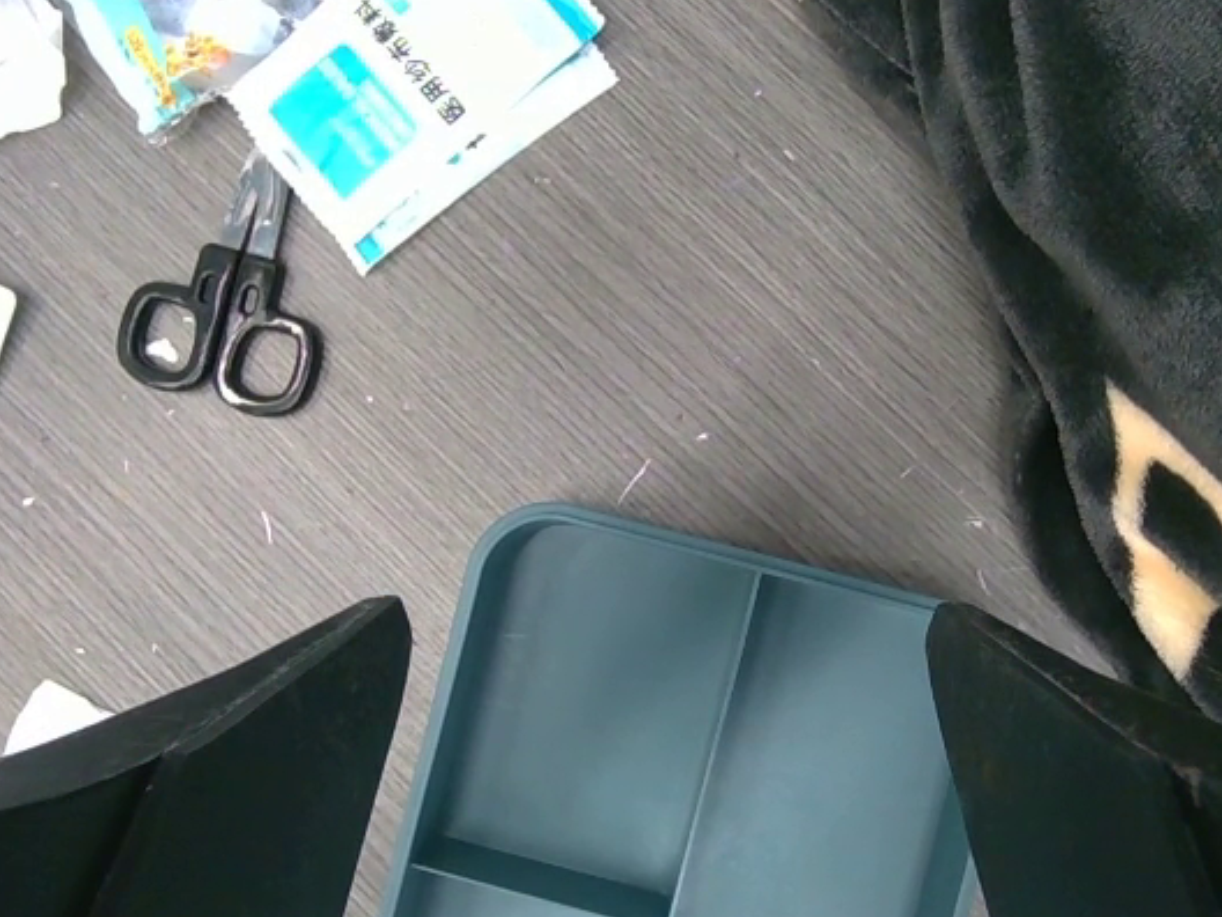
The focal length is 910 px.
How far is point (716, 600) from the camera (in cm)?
27.6
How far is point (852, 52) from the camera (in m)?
0.266
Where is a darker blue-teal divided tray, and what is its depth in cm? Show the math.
Position in the image: (681, 844)
Endpoints: (417, 771), (966, 905)
Apparent size = √((966 - 417)² + (905 - 771)²) = 565 px
Physical size ≈ 15.6 cm
Distance from the camera = focal length · physical size / apparent size = 910 · 15.6 / 565 = 25.1 cm
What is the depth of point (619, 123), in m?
0.280
